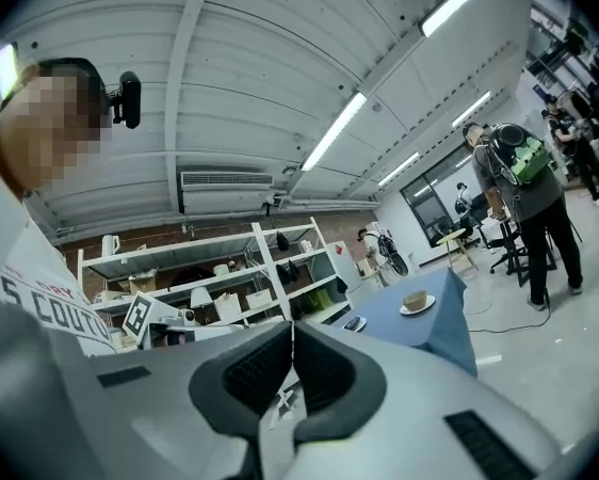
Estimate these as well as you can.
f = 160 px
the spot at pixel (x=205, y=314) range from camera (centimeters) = 130
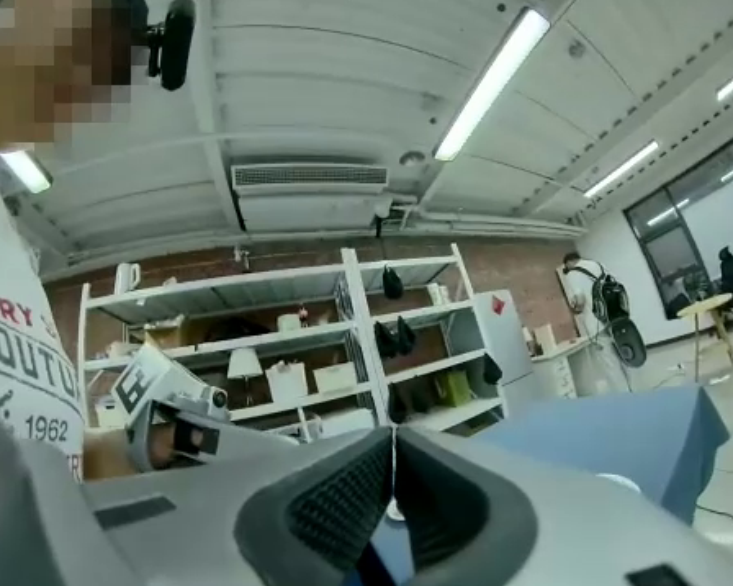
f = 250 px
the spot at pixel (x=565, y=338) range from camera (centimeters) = 297
